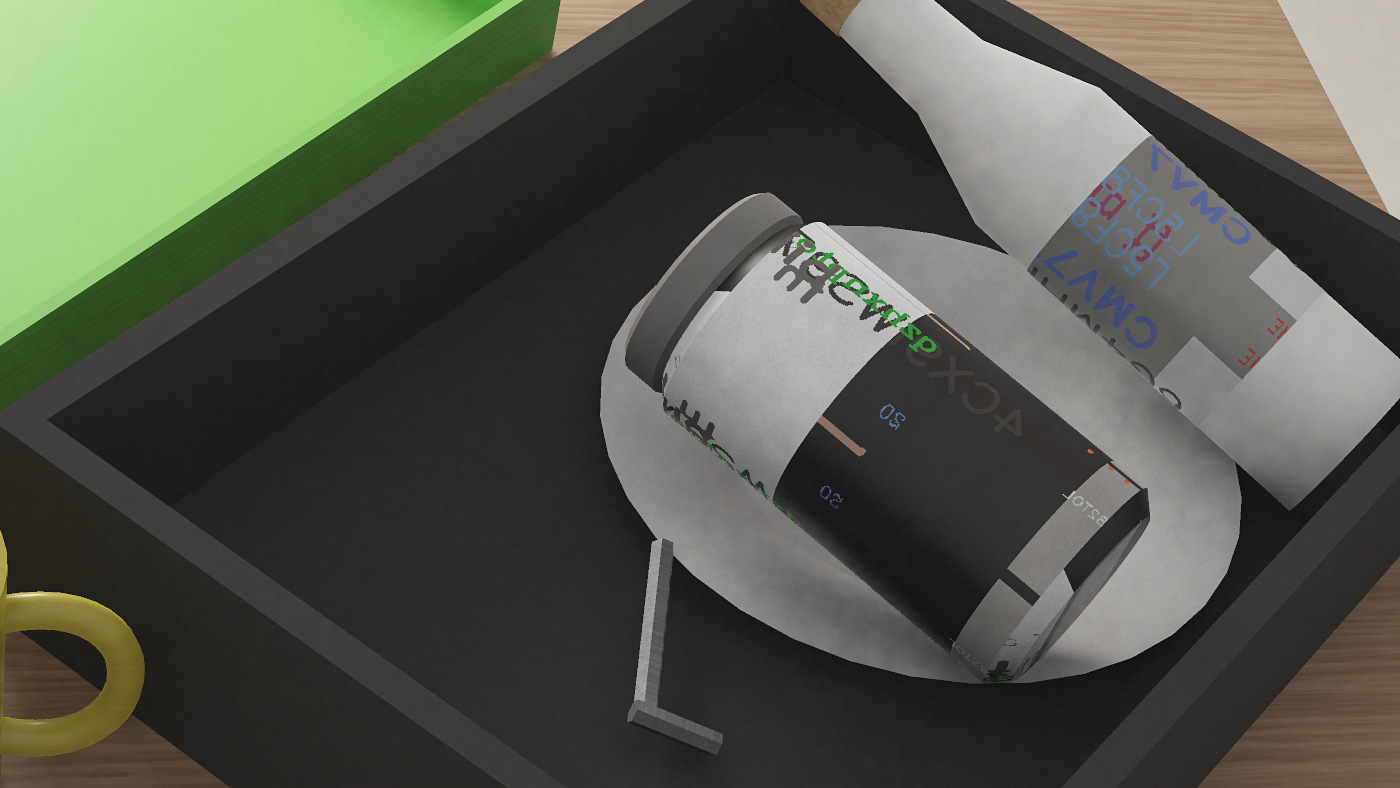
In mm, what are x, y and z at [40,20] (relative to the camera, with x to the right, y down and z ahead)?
(-234, -132, 1100)

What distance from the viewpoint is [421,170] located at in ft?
3.152

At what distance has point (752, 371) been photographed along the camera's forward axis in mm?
895

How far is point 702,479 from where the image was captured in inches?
38.25

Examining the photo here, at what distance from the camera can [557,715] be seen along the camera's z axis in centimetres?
90.3

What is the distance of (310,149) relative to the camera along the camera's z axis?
1.029m

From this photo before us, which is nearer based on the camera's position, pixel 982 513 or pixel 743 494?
pixel 982 513

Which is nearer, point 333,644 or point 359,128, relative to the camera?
point 333,644

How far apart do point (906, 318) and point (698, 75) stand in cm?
21.5

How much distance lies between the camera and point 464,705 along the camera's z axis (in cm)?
90.0

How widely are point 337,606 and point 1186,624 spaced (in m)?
0.267

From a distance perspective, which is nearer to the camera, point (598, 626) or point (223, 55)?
point (598, 626)

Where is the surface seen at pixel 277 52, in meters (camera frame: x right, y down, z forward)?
(-0.151, -0.122, 1.110)

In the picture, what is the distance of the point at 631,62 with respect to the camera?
3.408 feet

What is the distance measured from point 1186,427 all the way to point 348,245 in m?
0.285

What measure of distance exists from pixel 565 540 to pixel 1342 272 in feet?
0.931

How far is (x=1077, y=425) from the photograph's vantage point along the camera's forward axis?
1029mm
